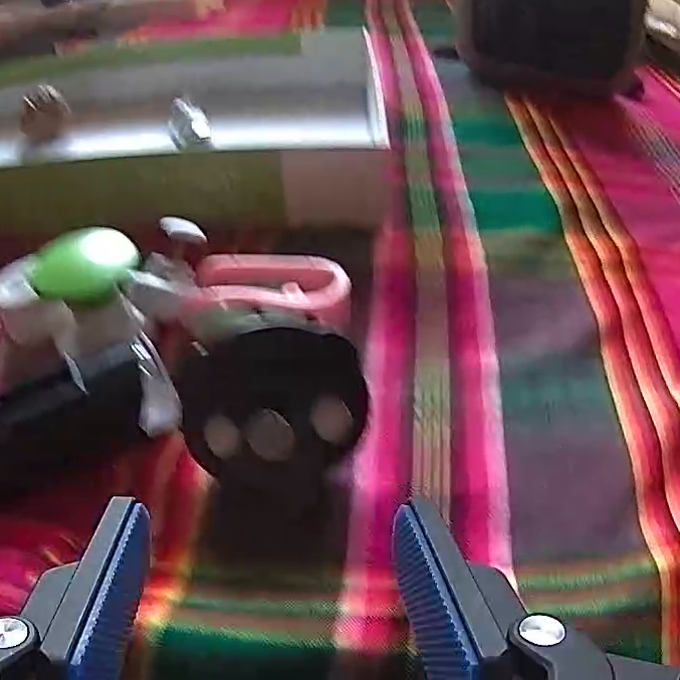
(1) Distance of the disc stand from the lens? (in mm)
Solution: Around 146 millimeters.
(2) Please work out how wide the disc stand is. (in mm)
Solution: I'd say 49 millimeters.
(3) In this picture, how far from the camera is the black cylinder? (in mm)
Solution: 151 millimeters.
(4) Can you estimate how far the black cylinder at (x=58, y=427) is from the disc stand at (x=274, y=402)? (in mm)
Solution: Close to 55 millimeters.
